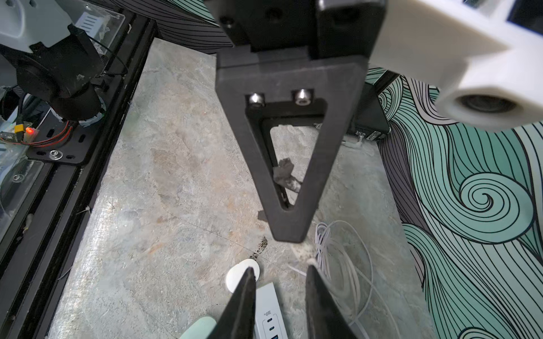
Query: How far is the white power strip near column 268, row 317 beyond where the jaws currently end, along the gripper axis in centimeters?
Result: Approx. 11.4 centimeters
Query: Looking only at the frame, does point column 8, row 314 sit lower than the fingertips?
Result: Yes
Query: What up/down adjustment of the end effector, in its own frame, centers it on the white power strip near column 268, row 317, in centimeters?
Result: Down by 25.6 centimeters
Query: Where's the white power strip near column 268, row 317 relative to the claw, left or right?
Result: Left
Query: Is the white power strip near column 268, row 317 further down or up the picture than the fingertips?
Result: Down
